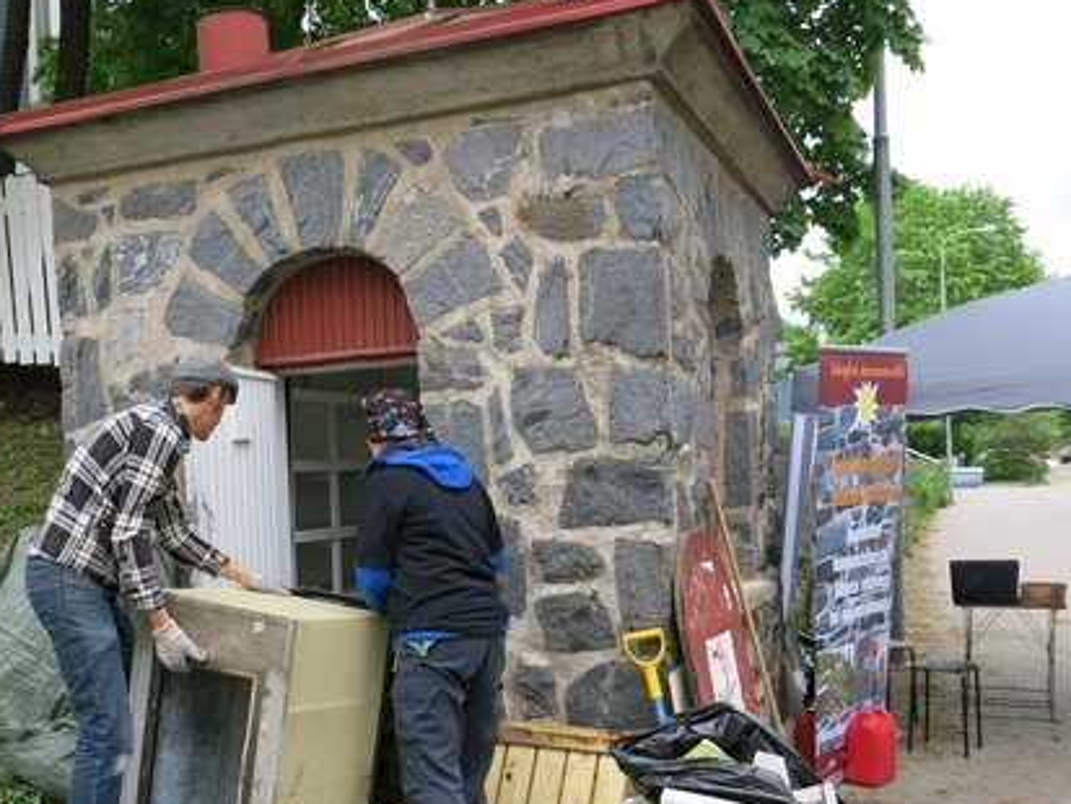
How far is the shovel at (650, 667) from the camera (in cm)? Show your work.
Edge pixels: (656, 627), (657, 724)
True span ≈ 37.5 cm
Apparent span = √((657 - 656)² + (724 - 627)²) = 97 px
Focal length ≈ 1300 px
Depth = focal length × true span / apparent span = 1300 × 37.5 / 97 = 502.6 cm
